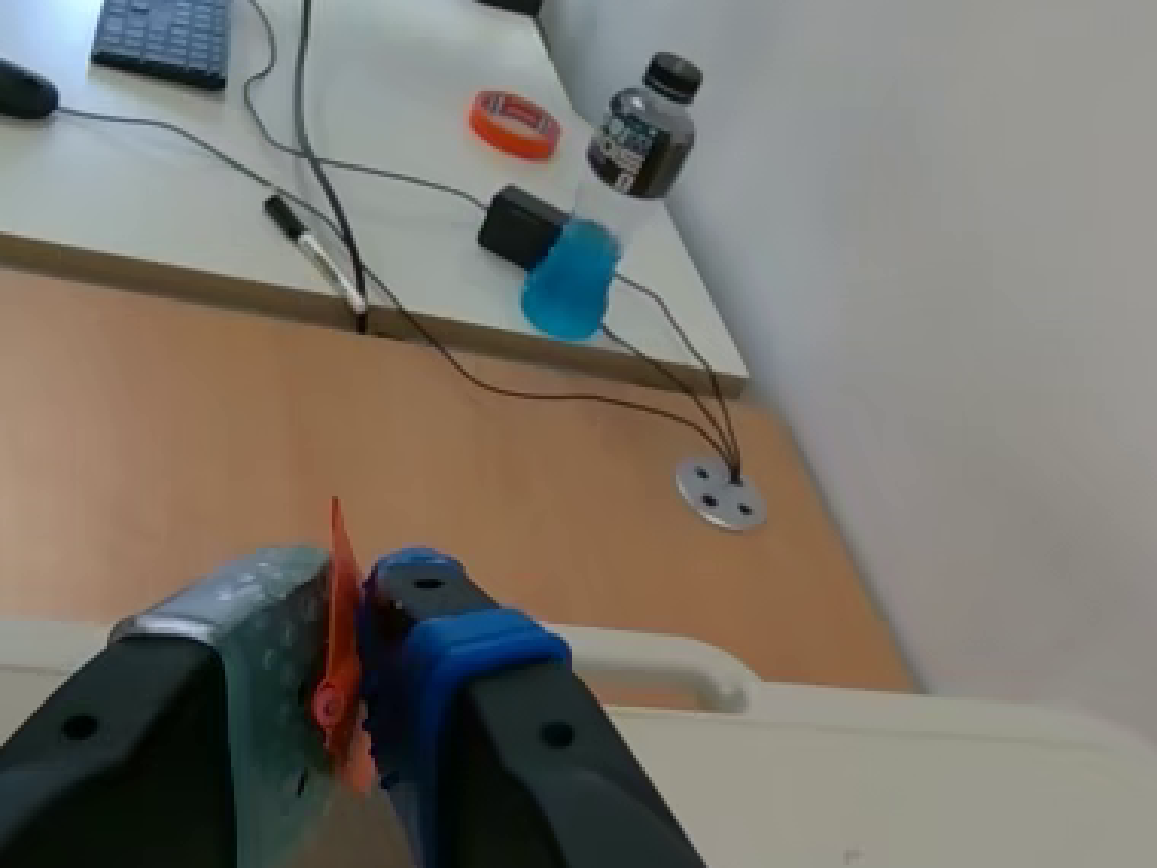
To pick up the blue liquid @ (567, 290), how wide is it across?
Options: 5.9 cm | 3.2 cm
5.9 cm
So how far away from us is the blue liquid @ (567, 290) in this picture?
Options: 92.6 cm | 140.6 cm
92.6 cm
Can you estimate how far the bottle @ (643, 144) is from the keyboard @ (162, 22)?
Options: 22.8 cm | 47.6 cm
47.6 cm
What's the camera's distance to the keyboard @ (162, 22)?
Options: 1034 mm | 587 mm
1034 mm
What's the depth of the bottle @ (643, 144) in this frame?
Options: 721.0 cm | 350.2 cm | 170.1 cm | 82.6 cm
82.6 cm
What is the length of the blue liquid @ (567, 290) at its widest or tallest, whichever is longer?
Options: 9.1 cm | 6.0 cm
9.1 cm
